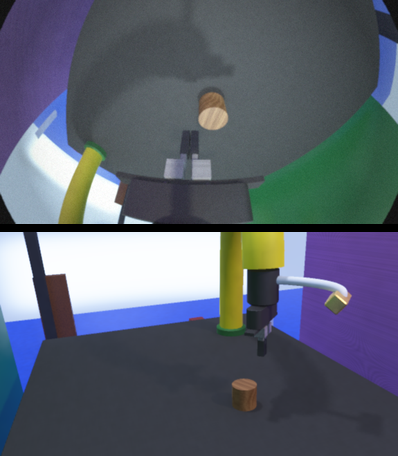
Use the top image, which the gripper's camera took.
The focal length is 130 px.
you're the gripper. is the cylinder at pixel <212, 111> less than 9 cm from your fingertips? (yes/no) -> Yes
